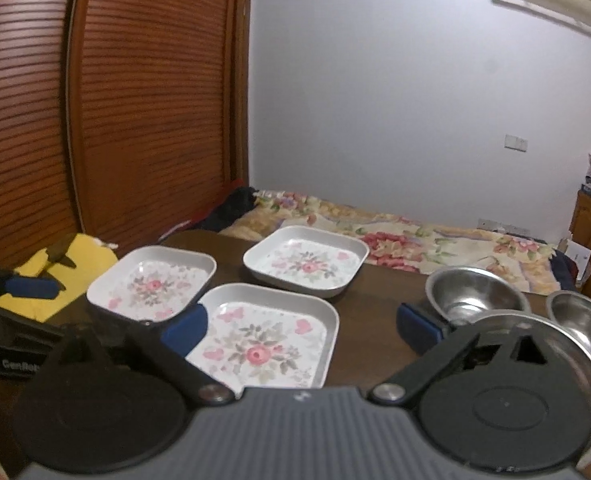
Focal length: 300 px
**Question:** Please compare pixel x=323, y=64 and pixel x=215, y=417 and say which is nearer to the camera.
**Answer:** Pixel x=215, y=417

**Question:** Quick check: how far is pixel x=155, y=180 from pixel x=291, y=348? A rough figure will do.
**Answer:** 0.8 metres

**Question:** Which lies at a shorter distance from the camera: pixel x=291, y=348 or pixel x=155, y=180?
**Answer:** Pixel x=291, y=348

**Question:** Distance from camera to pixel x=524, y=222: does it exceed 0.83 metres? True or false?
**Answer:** True

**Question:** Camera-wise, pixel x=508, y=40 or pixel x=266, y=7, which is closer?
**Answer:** Pixel x=508, y=40

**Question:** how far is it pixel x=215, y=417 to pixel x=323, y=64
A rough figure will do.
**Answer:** 2.1 metres

